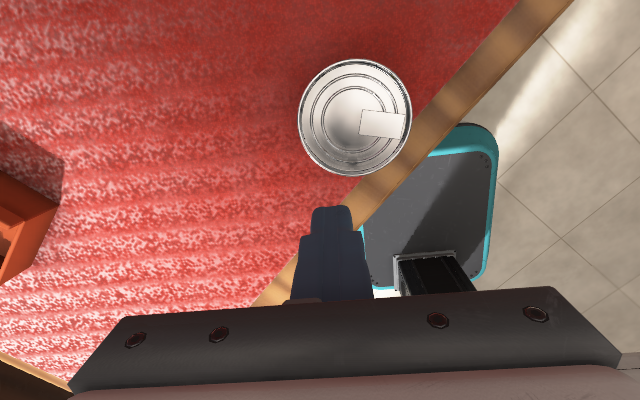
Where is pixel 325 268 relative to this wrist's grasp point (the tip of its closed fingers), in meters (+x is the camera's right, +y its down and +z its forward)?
(-0.005, 0.013, -0.054)

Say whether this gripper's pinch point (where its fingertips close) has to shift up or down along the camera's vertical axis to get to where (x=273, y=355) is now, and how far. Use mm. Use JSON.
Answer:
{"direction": "down", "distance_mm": 21}

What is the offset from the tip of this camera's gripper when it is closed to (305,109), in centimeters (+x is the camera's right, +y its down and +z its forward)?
(-1.5, -6.3, 0.1)

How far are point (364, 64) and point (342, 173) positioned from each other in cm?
6.0

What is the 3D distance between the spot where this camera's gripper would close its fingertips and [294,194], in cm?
14.0

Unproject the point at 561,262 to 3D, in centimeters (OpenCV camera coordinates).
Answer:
(96.5, 25.0, 118.1)

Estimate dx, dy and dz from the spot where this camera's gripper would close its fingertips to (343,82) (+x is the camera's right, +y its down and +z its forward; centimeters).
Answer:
(0.6, -7.5, -0.4)

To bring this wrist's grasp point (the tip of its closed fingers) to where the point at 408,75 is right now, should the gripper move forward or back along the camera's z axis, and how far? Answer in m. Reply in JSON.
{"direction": "forward", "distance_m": 0.090}

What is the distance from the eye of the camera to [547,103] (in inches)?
37.63

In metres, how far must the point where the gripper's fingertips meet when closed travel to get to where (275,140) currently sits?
0.142

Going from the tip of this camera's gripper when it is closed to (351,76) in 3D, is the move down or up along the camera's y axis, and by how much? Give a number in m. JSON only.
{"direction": "up", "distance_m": 0.078}

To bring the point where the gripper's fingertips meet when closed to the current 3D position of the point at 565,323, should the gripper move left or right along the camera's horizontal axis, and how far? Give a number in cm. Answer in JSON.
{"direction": "right", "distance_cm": 4.4}

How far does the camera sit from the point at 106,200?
30.7 cm

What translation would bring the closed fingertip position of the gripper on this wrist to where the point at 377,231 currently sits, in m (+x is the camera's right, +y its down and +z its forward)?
(0.158, 0.078, 0.684)

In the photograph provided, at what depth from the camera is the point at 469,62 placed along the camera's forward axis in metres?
0.254

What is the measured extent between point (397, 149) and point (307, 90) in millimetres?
60

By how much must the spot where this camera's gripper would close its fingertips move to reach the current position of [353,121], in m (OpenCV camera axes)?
(0.012, -0.056, 0.003)

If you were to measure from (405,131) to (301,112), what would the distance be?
2.34 inches

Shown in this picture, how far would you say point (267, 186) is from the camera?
296 mm

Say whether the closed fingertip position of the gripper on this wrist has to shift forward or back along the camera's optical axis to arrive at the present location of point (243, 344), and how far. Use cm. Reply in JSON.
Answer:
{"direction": "back", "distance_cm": 9.7}
